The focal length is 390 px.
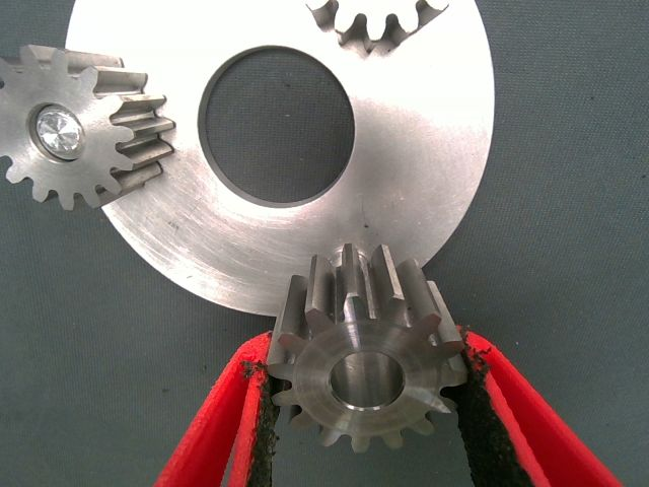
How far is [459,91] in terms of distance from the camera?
123 mm

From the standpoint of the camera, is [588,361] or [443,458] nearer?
[588,361]

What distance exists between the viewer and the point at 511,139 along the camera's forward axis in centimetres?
13.2

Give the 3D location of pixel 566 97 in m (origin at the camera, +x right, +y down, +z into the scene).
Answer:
(0.079, -0.051, 0.128)

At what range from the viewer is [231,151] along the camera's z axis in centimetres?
13.8

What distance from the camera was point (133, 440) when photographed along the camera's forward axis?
0.19 metres

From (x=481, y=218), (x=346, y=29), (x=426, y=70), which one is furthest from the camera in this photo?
(x=481, y=218)

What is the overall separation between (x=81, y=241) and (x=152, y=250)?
3.1 cm

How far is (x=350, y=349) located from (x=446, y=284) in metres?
0.09

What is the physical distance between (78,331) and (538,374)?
7.97 inches

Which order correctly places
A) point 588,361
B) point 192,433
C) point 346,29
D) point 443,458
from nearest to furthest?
point 192,433 → point 346,29 → point 588,361 → point 443,458

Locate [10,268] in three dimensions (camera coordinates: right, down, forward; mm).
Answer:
(-130, 7, 158)

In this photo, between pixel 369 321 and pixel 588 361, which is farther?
pixel 588 361

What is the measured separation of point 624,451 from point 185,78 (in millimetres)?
248

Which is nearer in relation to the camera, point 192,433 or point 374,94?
point 192,433

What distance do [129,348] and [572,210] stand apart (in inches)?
7.47

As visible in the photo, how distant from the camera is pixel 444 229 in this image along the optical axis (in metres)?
0.14

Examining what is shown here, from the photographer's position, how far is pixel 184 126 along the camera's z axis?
0.13 m

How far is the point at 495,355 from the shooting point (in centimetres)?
7.9

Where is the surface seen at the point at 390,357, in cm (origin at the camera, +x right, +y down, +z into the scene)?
(1.3, 2.2, 8.0)

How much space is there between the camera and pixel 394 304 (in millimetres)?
75

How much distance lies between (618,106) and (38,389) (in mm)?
265

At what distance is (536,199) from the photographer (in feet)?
0.46
